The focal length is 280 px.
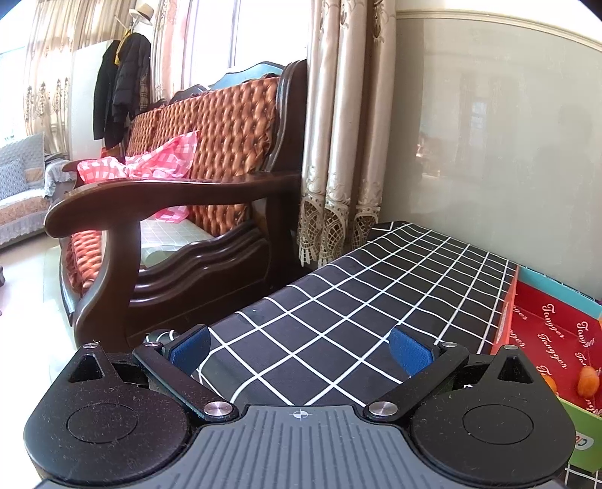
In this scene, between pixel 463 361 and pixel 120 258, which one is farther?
pixel 120 258

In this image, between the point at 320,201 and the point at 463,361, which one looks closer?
the point at 463,361

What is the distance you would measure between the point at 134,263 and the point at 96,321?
137 mm

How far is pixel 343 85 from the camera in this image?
468 mm

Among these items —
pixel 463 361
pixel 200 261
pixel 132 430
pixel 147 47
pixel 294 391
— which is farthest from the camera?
pixel 147 47

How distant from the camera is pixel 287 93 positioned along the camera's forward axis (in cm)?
59.2

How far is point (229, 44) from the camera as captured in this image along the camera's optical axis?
3.310ft

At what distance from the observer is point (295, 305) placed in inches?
11.34

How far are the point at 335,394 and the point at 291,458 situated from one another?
0.158 m

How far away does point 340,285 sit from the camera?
1.084 feet

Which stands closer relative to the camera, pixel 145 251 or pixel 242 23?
pixel 145 251

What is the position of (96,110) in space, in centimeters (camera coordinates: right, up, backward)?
(-141.6, 103.9, -135.6)

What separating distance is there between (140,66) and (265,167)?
5.205 ft

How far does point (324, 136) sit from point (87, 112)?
6.599 ft

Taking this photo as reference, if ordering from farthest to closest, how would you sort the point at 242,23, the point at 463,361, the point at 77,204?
1. the point at 242,23
2. the point at 77,204
3. the point at 463,361

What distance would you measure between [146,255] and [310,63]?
1.824 feet

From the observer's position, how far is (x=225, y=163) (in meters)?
0.737

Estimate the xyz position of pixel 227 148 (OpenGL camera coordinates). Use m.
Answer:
(-0.208, 0.318, -0.738)

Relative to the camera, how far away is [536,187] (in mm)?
390

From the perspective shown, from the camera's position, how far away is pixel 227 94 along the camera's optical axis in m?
0.755

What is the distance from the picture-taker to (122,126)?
59.34 inches

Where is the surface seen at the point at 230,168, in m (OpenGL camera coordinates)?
(-0.190, 0.248, -0.721)

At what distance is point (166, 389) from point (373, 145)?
0.569 metres
